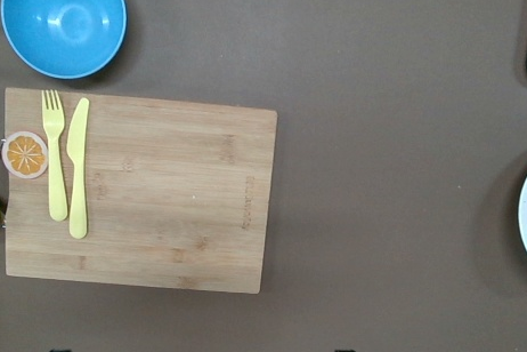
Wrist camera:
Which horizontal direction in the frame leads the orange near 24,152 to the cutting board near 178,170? right
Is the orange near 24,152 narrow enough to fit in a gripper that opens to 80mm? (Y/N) Y.
